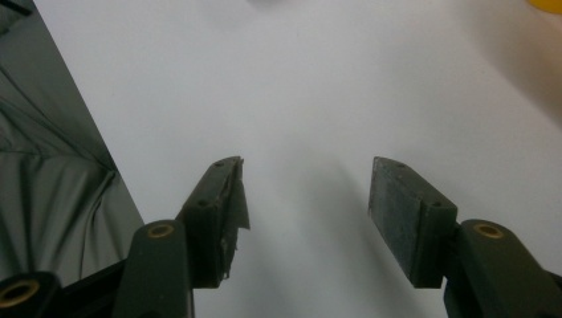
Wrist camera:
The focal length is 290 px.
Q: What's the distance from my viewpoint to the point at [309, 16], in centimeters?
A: 14.4 centimeters.
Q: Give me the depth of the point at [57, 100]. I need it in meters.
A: 0.248 meters.
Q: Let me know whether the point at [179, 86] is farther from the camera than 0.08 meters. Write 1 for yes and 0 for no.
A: 1
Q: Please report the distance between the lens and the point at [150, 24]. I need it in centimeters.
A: 16.4 centimeters.
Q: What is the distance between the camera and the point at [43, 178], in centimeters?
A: 23.5 centimeters.
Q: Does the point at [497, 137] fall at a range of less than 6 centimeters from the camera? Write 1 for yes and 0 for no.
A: 0
